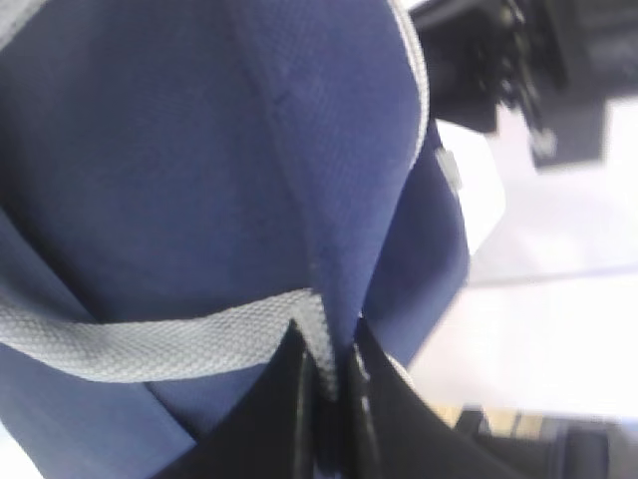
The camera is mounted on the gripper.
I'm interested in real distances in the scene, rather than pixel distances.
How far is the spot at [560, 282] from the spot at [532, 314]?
3.4 in

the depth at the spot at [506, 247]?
37.2 in

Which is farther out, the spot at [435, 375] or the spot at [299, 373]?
the spot at [435, 375]

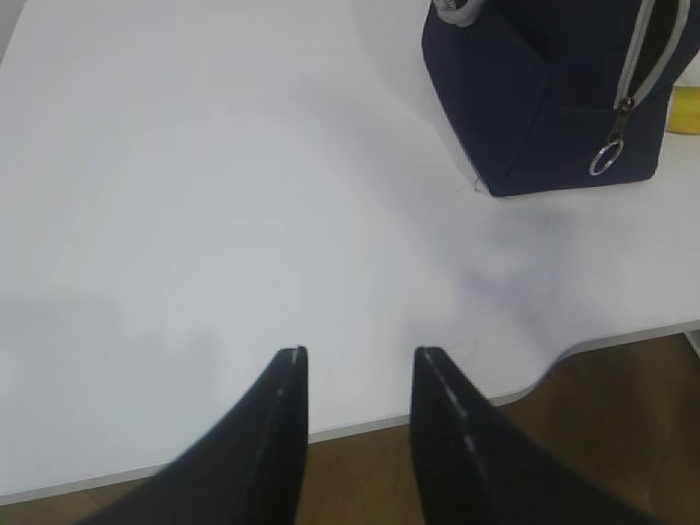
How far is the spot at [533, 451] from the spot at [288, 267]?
13.8 in

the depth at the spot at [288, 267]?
16.6 in

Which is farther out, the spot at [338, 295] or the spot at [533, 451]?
the spot at [338, 295]

